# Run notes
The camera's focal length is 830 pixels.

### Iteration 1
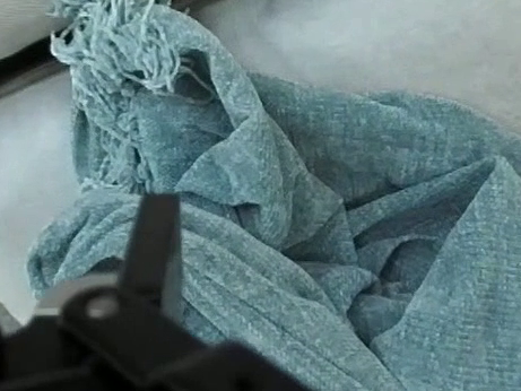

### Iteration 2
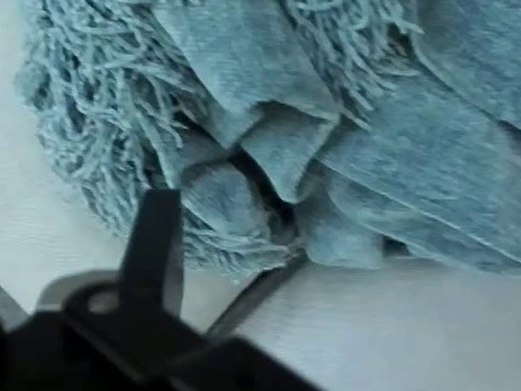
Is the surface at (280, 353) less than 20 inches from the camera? no
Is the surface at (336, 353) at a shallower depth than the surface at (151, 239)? no
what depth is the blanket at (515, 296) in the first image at 19.8 inches
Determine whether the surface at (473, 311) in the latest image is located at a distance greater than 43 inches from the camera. no
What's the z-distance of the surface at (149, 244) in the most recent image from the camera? 5.4 inches
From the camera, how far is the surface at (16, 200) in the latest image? 24.6 inches
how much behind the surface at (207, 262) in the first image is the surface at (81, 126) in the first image 7.1 inches
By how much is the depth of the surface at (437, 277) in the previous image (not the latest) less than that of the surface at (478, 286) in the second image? 4.0 inches
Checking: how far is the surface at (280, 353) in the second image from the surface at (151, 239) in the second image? 23.5 inches
